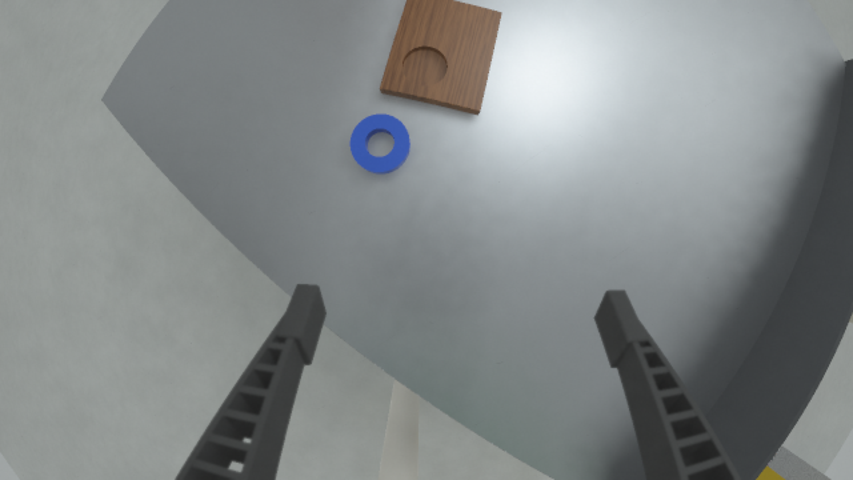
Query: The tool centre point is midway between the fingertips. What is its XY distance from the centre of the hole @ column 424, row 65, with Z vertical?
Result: Roughly 20 cm
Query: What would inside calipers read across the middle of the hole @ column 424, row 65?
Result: Roughly 5 cm
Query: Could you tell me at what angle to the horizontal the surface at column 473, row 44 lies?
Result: Roughly 0°
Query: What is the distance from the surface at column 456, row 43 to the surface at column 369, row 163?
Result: Roughly 17 cm
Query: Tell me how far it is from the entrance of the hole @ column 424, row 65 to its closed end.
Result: Roughly 1 cm
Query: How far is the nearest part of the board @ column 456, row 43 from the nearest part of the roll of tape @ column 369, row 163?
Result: Roughly 3 cm
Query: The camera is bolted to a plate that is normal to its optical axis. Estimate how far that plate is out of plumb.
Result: Roughly 86°
